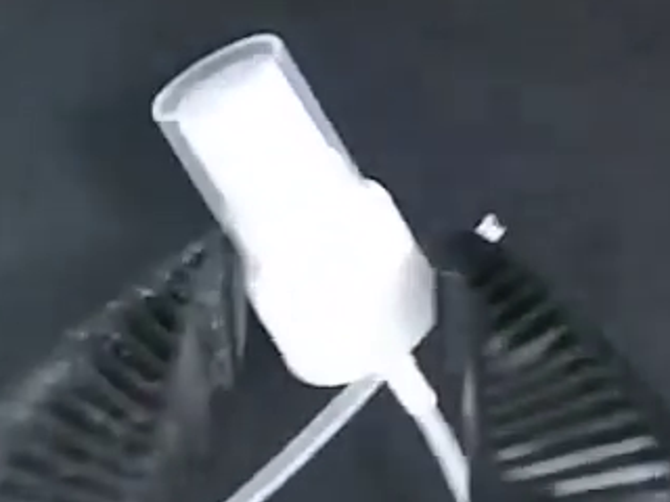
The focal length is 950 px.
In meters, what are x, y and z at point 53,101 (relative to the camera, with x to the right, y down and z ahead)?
(-0.038, -0.020, 0.128)

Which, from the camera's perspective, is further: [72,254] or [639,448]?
[72,254]

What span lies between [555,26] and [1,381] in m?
0.10

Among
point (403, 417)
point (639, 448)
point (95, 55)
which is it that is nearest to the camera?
point (639, 448)

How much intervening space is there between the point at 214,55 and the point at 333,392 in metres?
0.06

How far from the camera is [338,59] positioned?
13.1 cm

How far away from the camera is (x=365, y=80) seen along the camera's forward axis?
13.2 centimetres

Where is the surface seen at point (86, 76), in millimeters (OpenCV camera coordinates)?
(-34, -24, 127)

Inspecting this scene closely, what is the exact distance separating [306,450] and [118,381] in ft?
0.19

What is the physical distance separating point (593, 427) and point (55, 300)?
0.263 ft

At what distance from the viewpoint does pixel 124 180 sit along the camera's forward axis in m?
0.13

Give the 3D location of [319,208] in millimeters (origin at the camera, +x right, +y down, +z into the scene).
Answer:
(-2, -5, 121)

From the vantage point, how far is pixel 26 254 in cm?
13.7

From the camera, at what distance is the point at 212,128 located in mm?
121

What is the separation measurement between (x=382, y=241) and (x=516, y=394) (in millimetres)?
29

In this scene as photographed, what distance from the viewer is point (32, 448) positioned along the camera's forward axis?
0.314 feet

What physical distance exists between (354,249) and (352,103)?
0.02 meters

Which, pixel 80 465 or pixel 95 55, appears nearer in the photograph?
pixel 80 465

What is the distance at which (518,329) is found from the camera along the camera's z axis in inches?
4.30

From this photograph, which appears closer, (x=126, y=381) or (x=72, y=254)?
(x=126, y=381)

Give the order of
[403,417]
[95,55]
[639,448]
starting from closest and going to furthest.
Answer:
[639,448], [95,55], [403,417]

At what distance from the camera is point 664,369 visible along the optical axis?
0.16m

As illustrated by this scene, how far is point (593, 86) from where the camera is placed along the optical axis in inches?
5.39
